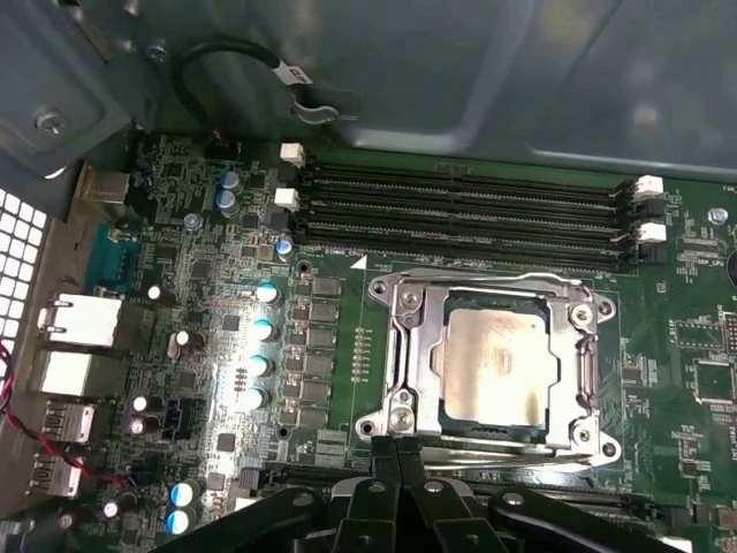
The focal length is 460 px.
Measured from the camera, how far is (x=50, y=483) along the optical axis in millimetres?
156

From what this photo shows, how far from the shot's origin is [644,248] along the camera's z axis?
0.179 meters

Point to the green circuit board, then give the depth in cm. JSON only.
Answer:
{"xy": [173, 346], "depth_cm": 17.9}

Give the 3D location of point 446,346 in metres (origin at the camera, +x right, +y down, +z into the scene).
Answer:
(0.031, 0.025, 0.178)

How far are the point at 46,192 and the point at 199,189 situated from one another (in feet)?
0.191

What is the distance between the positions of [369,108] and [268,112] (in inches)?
1.61

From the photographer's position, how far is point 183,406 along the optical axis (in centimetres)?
17.2

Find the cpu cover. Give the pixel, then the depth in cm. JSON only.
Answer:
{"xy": [591, 358], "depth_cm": 17.8}

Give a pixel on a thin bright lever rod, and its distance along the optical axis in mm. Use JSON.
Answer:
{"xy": [504, 464], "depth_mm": 173}

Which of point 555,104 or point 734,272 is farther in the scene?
point 734,272

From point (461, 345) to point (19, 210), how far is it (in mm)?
158

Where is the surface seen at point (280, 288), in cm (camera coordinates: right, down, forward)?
(-3.5, 0.3, 18.9)

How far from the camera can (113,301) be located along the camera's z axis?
157 millimetres

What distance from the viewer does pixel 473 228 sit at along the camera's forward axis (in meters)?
0.194

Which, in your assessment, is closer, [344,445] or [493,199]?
[344,445]

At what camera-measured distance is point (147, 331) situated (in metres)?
0.180

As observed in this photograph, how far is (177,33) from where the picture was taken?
14.7 centimetres

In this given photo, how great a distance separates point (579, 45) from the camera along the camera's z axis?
0.138m

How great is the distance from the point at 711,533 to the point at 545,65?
18.1 centimetres

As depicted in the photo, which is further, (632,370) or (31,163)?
(632,370)
